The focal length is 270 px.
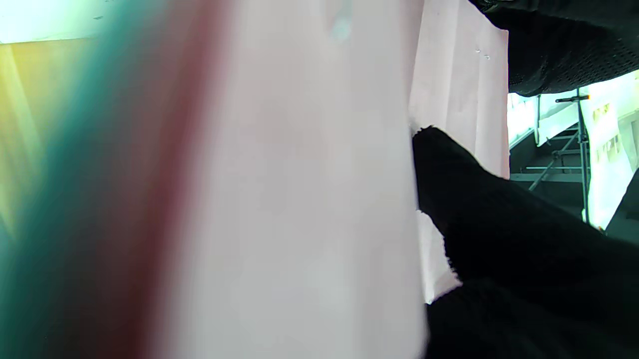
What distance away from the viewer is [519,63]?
165 mm

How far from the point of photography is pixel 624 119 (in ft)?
4.808

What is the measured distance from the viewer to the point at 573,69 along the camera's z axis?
15.2cm

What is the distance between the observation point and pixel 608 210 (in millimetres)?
1221

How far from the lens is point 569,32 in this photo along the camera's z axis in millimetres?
145

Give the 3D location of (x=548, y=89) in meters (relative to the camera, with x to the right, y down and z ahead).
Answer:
(0.145, -0.056, 0.169)

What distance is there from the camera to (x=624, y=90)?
146.2 centimetres

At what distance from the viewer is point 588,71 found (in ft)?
0.487

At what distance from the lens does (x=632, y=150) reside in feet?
4.821

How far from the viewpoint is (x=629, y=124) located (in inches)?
59.32
